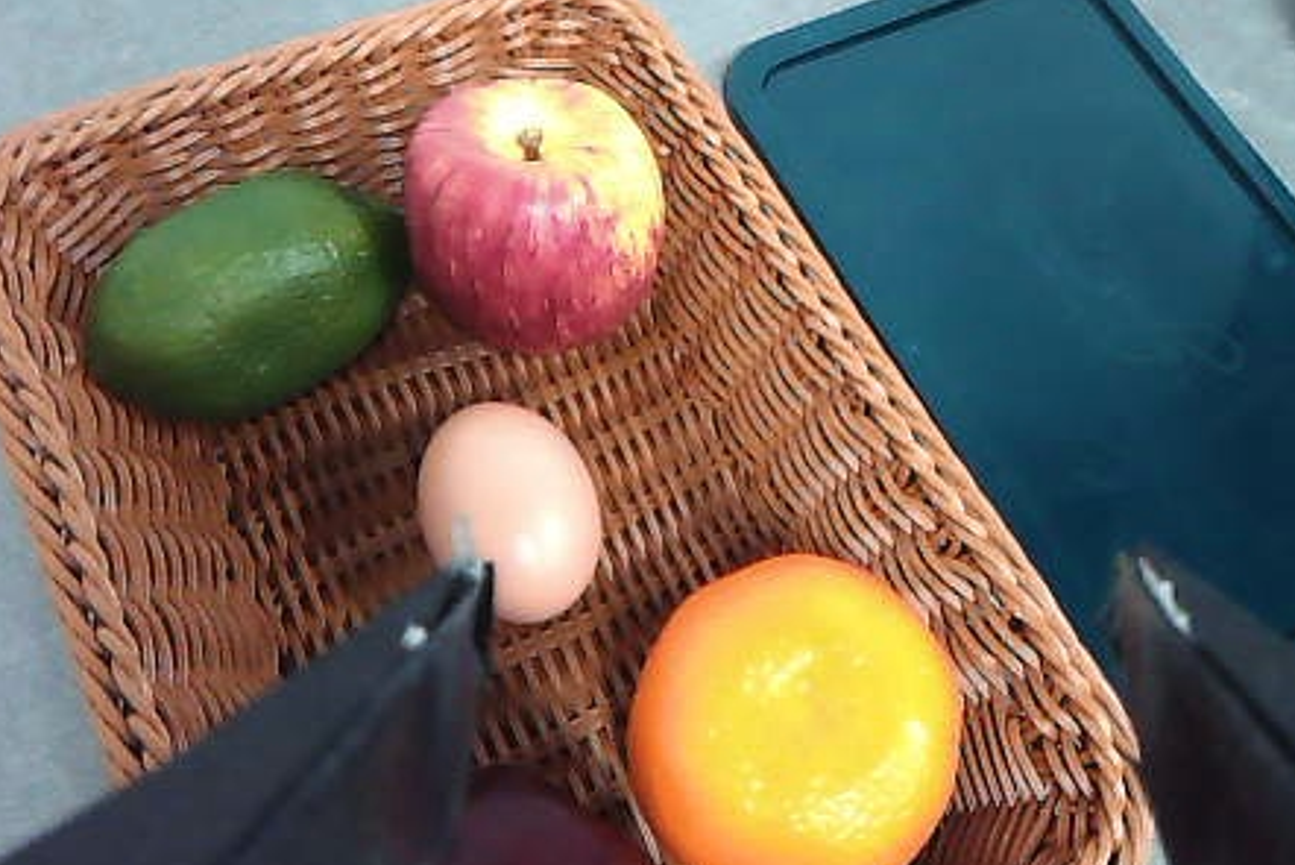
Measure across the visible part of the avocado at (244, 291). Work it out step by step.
Real span ≈ 5.6 cm
Opposite edges: (196, 201), (298, 392)
Span in the image = √((298 - 196)² + (392 - 201)²) = 217 px
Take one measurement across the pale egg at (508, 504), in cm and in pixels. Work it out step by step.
Real span ≈ 5.4 cm
Opposite edges: (434, 437), (591, 579)
Span in the image = √((591 - 434)² + (579 - 437)²) = 212 px
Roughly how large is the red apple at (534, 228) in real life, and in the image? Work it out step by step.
Real span ≈ 7.5 cm
Opposite edges: (534, 80), (534, 350)
Span in the image = 350 - 80 = 270 px
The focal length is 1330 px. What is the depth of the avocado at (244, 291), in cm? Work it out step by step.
Distance from the camera = focal length × real span / span in the image = 1330 × 5.6 / 217 = 34.3 cm
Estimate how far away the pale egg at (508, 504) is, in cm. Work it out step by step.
Distance from the camera = focal length × real span / span in the image = 1330 × 5.4 / 212 = 33.9 cm
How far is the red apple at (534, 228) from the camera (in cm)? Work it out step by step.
Distance from the camera = focal length × real span / span in the image = 1330 × 7.5 / 270 = 36.9 cm
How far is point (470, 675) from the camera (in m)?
0.115
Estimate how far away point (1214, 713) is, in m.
0.100
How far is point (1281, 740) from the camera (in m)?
0.091
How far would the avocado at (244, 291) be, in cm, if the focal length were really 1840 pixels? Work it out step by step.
Distance from the camera = focal length × real span / span in the image = 1840 × 5.6 / 217 = 47.5 cm
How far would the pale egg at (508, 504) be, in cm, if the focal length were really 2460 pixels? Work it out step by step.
Distance from the camera = focal length × real span / span in the image = 2460 × 5.4 / 212 = 62.7 cm
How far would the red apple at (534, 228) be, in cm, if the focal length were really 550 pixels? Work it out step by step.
Distance from the camera = focal length × real span / span in the image = 550 × 7.5 / 270 = 15.3 cm
